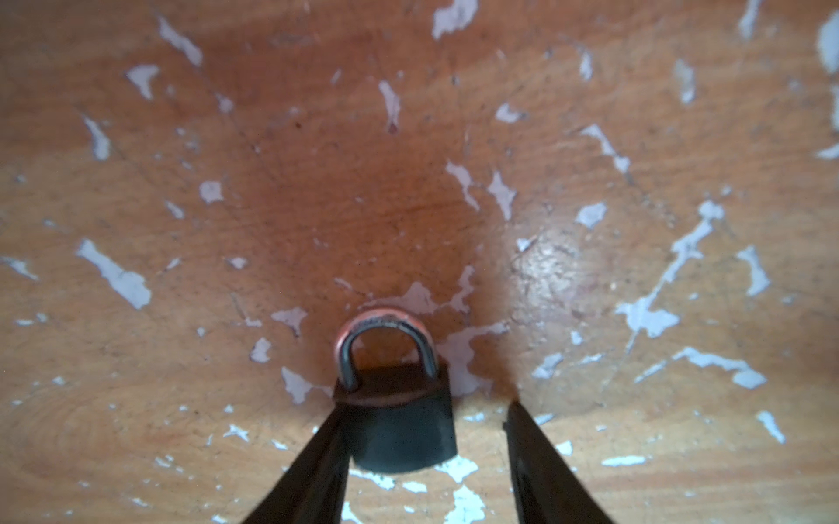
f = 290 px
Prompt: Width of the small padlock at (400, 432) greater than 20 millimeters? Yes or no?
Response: yes

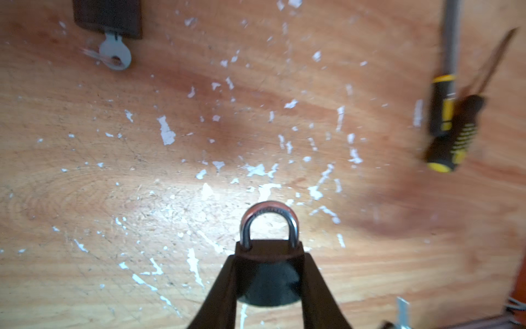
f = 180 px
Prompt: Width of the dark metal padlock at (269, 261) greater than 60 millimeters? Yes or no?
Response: no

